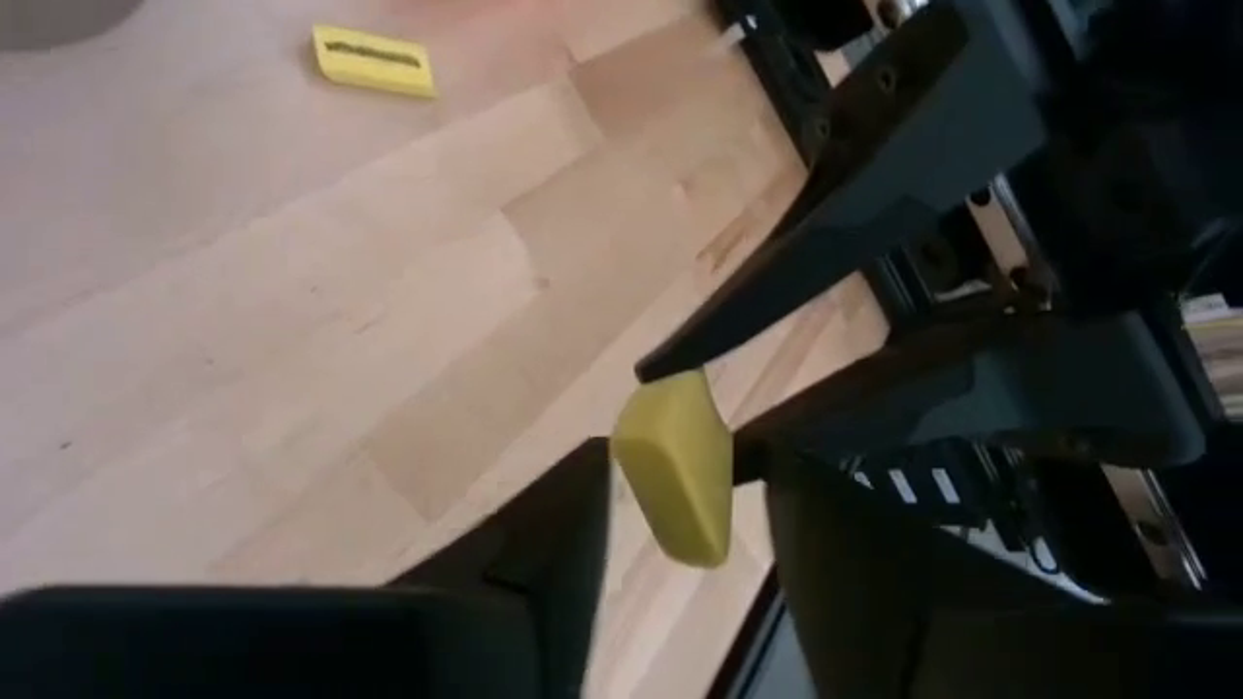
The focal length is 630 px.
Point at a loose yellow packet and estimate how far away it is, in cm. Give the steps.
Position in the image: (373, 61)
Edges: (315, 52), (432, 71)
Apparent size = sqrt((432 - 315)^2 + (71 - 52)^2) = 119 px
True size ≈ 5.2 cm
Distance = focal length * true size / apparent size = 630 * 5.2 / 119 = 27.5 cm
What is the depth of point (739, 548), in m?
0.400
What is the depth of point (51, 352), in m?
0.201
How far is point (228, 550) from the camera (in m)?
0.222
